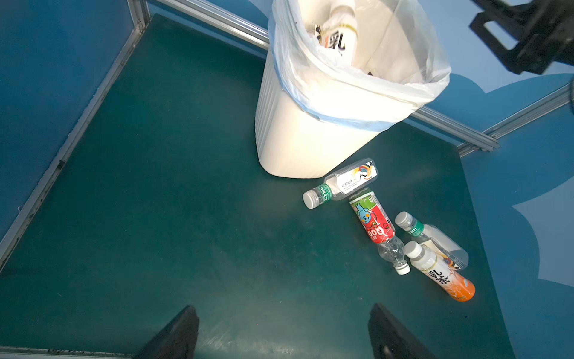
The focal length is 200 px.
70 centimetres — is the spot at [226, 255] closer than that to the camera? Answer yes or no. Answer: Yes.
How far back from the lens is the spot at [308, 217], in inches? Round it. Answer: The camera is 19 inches from the spot at [308, 217].
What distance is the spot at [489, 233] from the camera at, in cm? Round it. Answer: Close to 66 centimetres.
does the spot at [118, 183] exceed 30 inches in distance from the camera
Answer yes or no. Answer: No.
